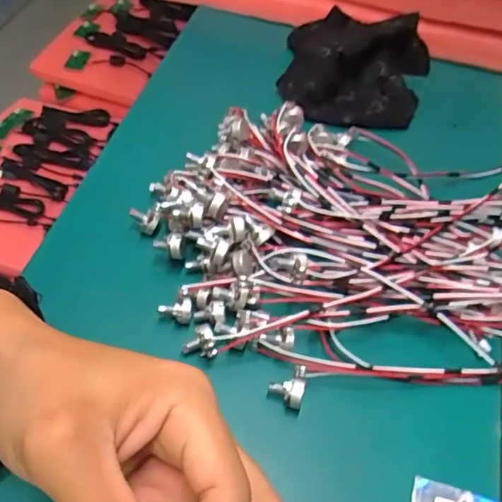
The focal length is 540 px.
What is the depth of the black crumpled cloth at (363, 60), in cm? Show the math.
Edge pixels: (285, 70), (430, 70)
Real span ≈ 12.5 cm
Span in pixels = 430 − 285 = 145 px
Depth = focal length × real span ÷ span in pixels = 540 × 12.5 ÷ 145 = 46.6 cm
